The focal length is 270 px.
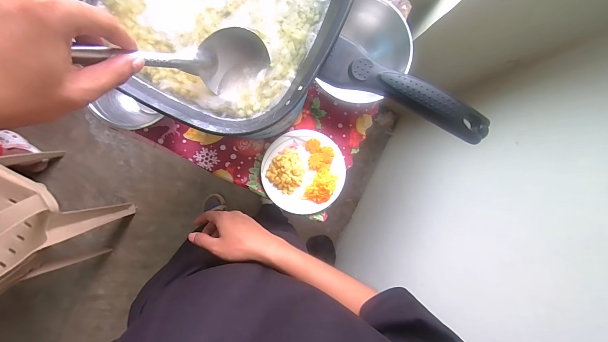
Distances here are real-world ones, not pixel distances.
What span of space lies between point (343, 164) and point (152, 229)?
1.115 metres

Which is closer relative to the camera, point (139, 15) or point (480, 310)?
point (139, 15)

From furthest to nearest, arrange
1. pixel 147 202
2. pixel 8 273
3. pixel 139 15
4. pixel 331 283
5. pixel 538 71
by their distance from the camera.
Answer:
1. pixel 147 202
2. pixel 8 273
3. pixel 538 71
4. pixel 331 283
5. pixel 139 15

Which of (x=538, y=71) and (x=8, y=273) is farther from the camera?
(x=8, y=273)

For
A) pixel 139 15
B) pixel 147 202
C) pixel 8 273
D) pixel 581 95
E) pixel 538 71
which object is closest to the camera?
pixel 139 15

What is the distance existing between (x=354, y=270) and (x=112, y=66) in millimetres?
1064

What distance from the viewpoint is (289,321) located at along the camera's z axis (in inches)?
10.57

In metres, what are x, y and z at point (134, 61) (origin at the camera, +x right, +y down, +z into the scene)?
(-0.138, -0.089, 0.217)

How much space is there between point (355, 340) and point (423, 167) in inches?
30.29

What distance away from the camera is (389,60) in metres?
0.645

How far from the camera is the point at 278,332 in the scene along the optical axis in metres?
0.251

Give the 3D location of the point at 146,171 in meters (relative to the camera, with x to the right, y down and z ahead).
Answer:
(-0.769, 0.003, 1.300)

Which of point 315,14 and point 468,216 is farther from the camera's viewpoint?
point 468,216

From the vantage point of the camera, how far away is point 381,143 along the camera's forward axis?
1.373 meters

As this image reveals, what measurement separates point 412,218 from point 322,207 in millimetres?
355

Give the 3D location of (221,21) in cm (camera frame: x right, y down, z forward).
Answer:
(-9.5, -17.2, 30.5)

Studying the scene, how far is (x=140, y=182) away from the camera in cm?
131.2

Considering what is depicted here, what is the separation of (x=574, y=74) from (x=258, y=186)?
0.720m

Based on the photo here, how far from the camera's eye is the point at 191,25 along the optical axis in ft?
0.989

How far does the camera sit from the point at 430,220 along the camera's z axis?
2.517 ft

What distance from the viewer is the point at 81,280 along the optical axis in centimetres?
127.0

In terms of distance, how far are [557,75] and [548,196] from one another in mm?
302

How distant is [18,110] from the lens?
158 mm
